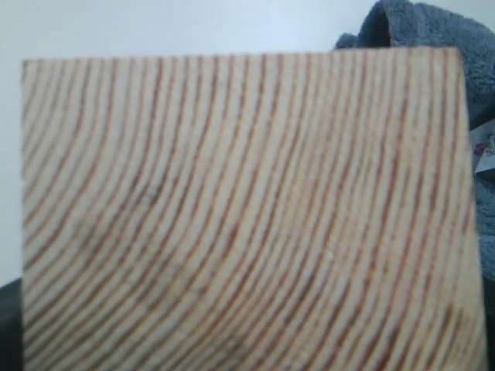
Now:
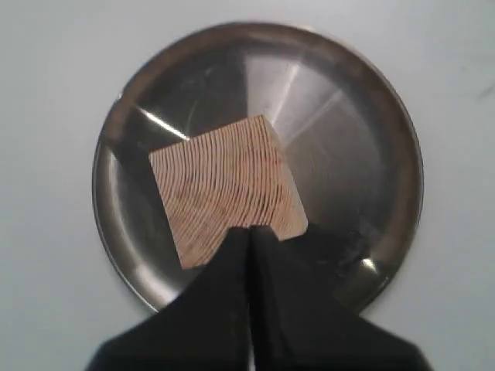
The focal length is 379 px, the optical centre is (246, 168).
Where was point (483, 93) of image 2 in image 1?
out of view
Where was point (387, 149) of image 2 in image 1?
out of view
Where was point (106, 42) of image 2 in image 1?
out of view
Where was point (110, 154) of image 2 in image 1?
out of view
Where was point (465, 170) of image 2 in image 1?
out of view
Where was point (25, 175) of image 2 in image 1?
out of view
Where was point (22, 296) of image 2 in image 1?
out of view
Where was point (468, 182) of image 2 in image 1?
out of view
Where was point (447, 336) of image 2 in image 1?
out of view
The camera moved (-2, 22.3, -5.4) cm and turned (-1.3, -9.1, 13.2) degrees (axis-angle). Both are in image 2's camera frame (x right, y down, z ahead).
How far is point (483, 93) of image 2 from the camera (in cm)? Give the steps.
In image 1: out of view, so can't triangulate
Depth by eye: about 28.2 cm
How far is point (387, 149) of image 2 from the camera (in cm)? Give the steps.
In image 1: out of view, so can't triangulate
Depth by eye: about 28.9 cm
